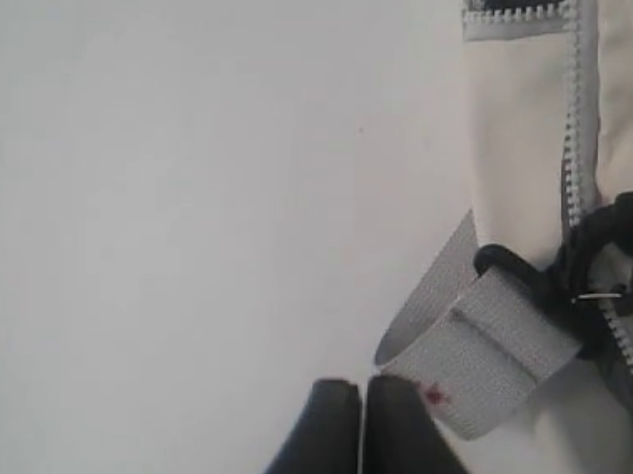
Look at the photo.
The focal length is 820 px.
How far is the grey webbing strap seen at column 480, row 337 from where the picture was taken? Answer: Approx. 0.267 meters
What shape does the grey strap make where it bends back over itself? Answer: A folded loop
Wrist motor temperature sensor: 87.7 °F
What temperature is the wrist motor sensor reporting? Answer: 87.7 °F
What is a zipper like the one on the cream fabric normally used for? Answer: It is used to fasten and unfasten two edges of fabric.
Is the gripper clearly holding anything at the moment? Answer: No, its dark fingers look closed together near the strap, and nothing is clearly held between them.
